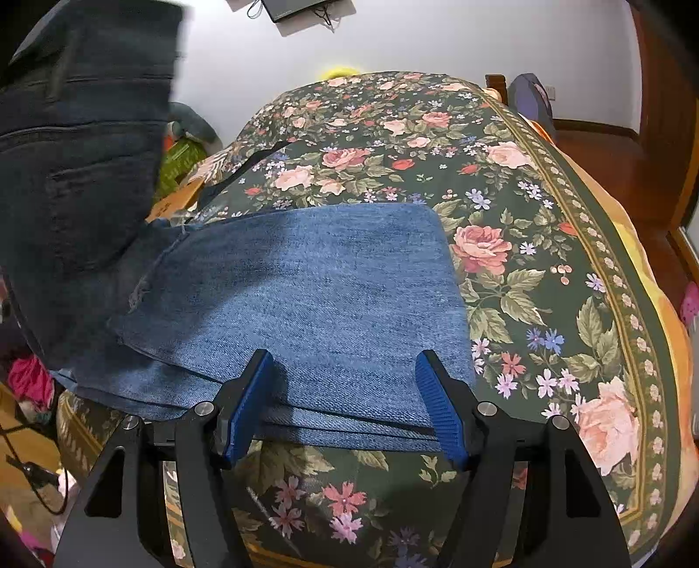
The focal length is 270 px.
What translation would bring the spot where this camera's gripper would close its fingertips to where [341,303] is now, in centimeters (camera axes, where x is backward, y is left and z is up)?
(-1.7, 0.2, 2.9)

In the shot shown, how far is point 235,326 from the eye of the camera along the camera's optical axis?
0.139 meters

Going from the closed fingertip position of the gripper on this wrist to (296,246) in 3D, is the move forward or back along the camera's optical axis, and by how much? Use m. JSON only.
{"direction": "forward", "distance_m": 0.048}

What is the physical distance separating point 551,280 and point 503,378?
8.6cm

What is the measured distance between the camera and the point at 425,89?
41.1 centimetres

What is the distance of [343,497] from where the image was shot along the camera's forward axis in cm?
8.5

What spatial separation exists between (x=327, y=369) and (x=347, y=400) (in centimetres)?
1.8

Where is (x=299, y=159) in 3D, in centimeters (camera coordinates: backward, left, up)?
(-33.6, 5.9, 18.0)

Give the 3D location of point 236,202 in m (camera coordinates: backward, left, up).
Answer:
(-0.312, 0.135, 0.112)

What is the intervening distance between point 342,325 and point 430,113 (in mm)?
408

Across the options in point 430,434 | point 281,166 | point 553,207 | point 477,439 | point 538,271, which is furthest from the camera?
point 281,166

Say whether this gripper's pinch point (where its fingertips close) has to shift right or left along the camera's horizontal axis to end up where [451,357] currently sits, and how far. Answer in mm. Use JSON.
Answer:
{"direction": "right", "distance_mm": 50}

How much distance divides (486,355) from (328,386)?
94 millimetres

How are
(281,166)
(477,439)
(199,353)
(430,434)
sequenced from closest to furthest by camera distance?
(477,439)
(430,434)
(199,353)
(281,166)

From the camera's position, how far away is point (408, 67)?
3.438ft

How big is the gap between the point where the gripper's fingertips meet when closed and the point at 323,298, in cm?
4.0

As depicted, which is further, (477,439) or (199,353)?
(199,353)

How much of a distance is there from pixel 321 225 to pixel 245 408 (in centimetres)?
13.7

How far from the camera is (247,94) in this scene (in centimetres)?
123.3

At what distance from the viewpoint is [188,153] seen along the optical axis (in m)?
1.374

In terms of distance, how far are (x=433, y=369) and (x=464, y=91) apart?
51.1 cm

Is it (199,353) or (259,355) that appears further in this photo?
(199,353)

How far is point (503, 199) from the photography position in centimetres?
21.2

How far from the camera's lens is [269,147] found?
0.608 m

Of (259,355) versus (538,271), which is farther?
(538,271)

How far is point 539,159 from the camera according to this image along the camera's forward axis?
22.0 centimetres

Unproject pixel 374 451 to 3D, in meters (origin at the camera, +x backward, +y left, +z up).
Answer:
(-0.100, -0.014, -0.069)
